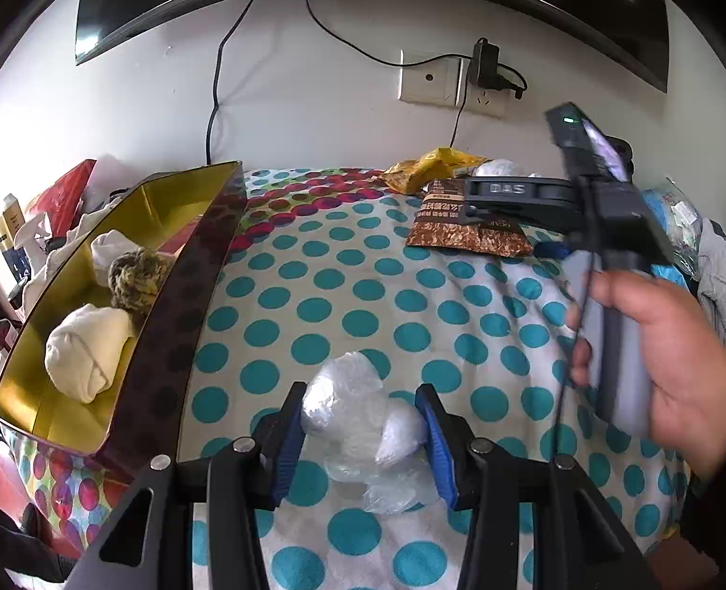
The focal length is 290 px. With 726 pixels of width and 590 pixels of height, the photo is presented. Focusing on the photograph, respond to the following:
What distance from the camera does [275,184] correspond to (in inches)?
14.97

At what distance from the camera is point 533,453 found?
0.125 metres

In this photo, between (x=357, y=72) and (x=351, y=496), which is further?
(x=357, y=72)

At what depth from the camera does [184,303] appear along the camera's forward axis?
0.513ft

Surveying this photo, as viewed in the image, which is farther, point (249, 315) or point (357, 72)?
point (357, 72)

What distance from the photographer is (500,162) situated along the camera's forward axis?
0.280 metres

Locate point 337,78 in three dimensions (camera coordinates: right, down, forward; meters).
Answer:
(-0.036, -0.316, 0.335)

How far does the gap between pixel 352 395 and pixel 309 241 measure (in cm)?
19.9

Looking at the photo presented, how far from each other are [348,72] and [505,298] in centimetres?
37.0

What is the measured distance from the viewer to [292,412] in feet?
0.288

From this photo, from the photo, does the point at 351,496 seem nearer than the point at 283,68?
Yes

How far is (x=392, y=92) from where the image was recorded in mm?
349

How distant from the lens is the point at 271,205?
32.8 cm

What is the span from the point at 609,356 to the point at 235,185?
0.350 m

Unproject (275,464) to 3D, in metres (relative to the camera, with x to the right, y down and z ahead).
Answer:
(-0.023, 0.044, 0.064)

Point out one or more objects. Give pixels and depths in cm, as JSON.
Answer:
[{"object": "open gold-lined tin box", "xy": [187, 287], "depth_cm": 16.3}, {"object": "dotted bedspread", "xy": [347, 287], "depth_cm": 22.2}, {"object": "knitted ball", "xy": [137, 278], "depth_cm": 15.3}, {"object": "brown packet", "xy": [461, 231], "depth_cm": 25.3}]

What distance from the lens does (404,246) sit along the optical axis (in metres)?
0.267

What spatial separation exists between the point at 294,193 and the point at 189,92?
28.0 cm
